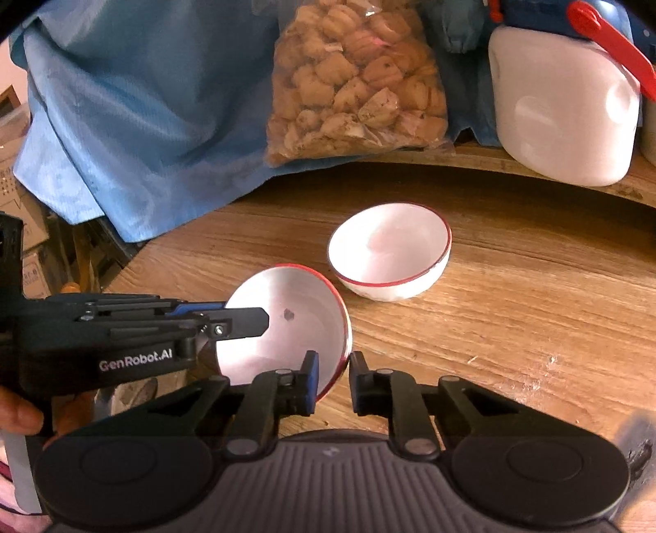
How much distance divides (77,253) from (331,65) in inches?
32.66

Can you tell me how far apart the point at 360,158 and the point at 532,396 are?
220mm

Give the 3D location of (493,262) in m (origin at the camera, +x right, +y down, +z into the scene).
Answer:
(0.121, -0.016, 0.209)

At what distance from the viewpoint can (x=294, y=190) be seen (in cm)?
36.5

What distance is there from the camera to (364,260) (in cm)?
23.2

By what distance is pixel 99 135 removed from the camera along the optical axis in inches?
11.69

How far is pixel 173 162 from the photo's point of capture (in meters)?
0.387

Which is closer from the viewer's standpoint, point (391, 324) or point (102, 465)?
point (102, 465)

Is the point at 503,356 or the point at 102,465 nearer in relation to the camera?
the point at 102,465

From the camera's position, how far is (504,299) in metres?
0.187

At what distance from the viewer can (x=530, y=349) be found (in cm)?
15.8

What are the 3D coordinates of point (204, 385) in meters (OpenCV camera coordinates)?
(-0.038, 0.030, 0.082)

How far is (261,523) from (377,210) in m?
0.224

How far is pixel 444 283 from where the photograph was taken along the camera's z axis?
0.693 ft

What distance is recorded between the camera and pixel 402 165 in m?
0.329

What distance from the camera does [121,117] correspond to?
0.969 feet

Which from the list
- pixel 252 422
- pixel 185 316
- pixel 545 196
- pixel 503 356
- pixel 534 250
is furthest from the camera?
pixel 545 196

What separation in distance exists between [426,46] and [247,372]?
0.261m

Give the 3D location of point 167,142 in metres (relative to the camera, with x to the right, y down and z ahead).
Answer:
(-0.234, -0.200, 0.354)

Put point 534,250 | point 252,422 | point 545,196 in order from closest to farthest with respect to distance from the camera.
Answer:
point 252,422 → point 534,250 → point 545,196

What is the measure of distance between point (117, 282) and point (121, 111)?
246mm

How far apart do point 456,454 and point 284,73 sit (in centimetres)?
26.3

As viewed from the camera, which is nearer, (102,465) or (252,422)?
(102,465)
